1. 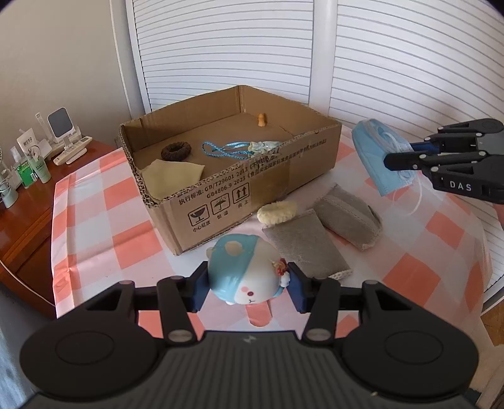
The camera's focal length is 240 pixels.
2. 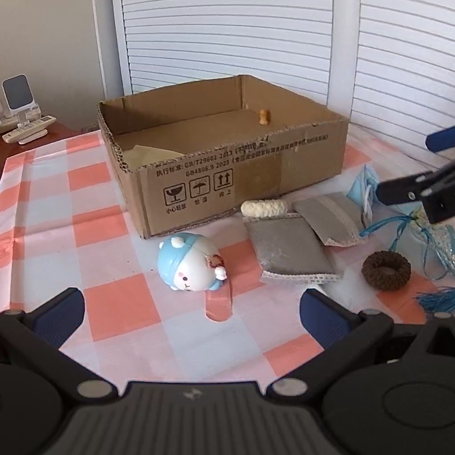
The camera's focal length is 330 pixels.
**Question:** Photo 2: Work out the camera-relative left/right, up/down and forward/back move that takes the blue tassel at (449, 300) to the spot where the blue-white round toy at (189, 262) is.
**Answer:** left 0.213 metres; up 0.037 metres; forward 0.028 metres

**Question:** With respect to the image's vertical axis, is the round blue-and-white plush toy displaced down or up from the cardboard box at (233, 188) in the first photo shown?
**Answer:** down

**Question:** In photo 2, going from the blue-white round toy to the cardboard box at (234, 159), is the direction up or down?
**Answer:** up

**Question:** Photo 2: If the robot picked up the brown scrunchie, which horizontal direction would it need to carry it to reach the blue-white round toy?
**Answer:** left

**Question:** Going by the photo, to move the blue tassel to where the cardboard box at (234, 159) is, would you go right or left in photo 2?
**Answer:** left

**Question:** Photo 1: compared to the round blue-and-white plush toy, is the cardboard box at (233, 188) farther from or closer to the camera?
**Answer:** farther

